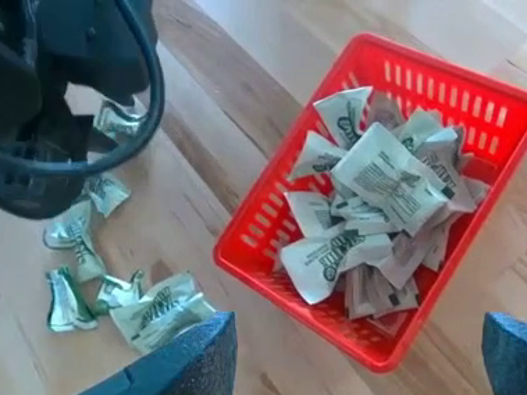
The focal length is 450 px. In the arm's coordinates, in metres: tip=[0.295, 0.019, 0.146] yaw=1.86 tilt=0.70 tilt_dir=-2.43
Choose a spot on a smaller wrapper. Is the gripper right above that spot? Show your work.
Smaller wrapper: pixel (70, 315)
Spot straight below the gripper: (437, 356)
Error right in the image ≈ -0.249 m
Error up in the image ≈ 0.030 m
Image right, in the arm's axes = (cos(yaw), sin(yaw)) = (cos(1.86), sin(1.86)) = (-0.285, 0.958)
Image up, in the arm's axes = (-sin(yaw), cos(yaw)) = (-0.958, -0.285)
Move = error right × image right + error up × image up = -0.249 × (-0.285, 0.958) + 0.030 × (-0.958, -0.285) = (0.042, -0.247) m
Target = tip + move = (0.295, 0.019) + (0.042, -0.247) = (0.337, -0.228) m
Length of the move = √(0.042² + (-0.247)²) = 0.251 m
Lined up (within 0.02 m)? 0.251 ≥ 0.02, so no
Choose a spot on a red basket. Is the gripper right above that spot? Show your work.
Red basket: pixel (499, 111)
Spot straight below the gripper: (437, 356)
Error right in the image ≈ 0.044 m
Error up in the image ≈ 0.123 m
Image right, in the arm's axes = (cos(yaw), sin(yaw)) = (cos(1.86), sin(1.86)) = (-0.285, 0.958)
Image up, in the arm's axes = (-sin(yaw), cos(yaw)) = (-0.958, -0.285)
Move = error right × image right + error up × image up = 0.044 × (-0.285, 0.958) + 0.123 × (-0.958, -0.285) = (-0.130, 0.007) m
Target = tip + move = (0.295, 0.019) + (-0.130, 0.007) = (0.165, 0.026) m
Length of the move = √((-0.130)² + 0.007²) = 0.130 m
Lined up (within 0.02 m)? 0.130 ≥ 0.02, so no
